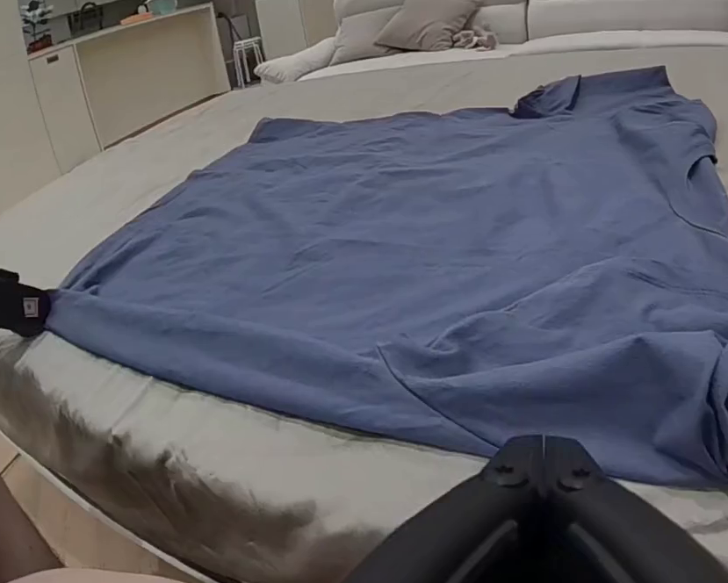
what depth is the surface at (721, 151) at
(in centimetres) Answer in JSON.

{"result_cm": 38.0}

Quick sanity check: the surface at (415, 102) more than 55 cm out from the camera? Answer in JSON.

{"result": true}

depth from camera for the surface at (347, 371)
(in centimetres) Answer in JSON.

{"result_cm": 26.8}

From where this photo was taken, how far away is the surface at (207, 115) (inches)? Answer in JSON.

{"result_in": 47.8}

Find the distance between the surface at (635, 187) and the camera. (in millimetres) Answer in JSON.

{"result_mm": 354}

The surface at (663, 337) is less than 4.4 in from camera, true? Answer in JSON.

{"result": false}

